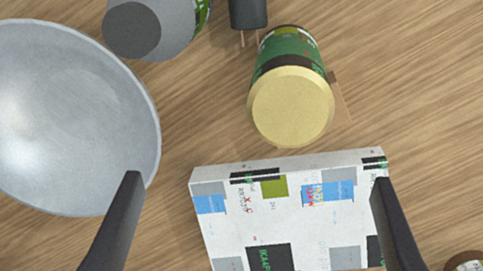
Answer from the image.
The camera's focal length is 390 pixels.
- the can @ (289, 89) separation from fingertips: 12.0 cm
- the bowl @ (70, 120) distance from fingertips: 33.1 cm
- gripper tip distance to the book @ (289, 213): 28.4 cm
- the bottle @ (156, 14) approach depth from fingertips: 14.6 cm
- end effector lateral offset to the bottle @ (156, 14): left: 6.3 cm
- the plug @ (247, 7) lateral side vs the fingertips: left
- camera-to-plug @ (247, 7) distance: 31.0 cm
